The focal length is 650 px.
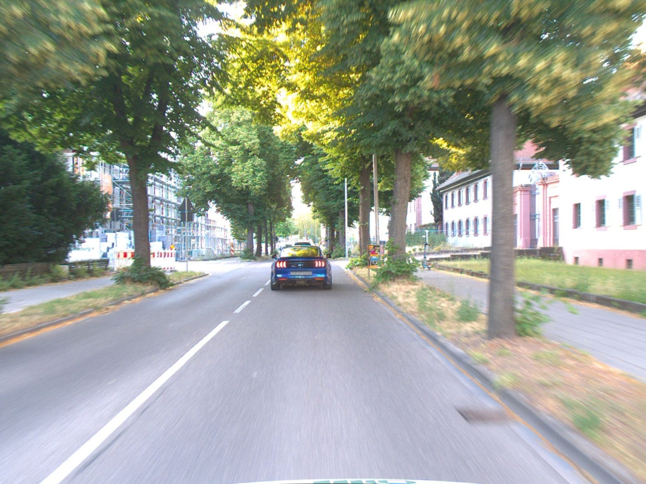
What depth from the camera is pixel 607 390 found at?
611 centimetres

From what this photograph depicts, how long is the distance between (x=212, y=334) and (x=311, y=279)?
8186 mm

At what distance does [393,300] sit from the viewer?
16082 mm

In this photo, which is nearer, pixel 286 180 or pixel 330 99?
pixel 330 99

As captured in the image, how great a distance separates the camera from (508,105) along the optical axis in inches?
351

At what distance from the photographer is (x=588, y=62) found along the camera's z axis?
27.1ft

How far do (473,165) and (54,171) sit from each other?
1756 cm

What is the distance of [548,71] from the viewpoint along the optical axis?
27.1 ft

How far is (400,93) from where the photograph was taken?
17781 mm

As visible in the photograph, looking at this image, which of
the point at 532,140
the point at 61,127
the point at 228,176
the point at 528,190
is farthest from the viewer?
the point at 228,176

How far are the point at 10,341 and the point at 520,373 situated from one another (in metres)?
8.40

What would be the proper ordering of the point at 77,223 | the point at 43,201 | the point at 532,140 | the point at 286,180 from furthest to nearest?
1. the point at 286,180
2. the point at 77,223
3. the point at 43,201
4. the point at 532,140

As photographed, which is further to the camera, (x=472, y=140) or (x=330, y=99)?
(x=330, y=99)

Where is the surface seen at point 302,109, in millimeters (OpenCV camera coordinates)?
(-880, -5358, 27526)

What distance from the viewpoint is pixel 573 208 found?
37173 mm

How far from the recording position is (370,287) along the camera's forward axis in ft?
68.6

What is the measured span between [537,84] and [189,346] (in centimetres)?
606

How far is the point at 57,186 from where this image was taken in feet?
90.2

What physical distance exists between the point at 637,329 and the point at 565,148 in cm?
948

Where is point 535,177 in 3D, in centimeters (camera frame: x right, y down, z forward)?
(1668, -480, 5082)

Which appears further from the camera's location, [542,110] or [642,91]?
[642,91]

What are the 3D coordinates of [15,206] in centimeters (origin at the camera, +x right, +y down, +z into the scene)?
(-1125, -123, 2399)

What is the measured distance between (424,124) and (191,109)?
8106 millimetres
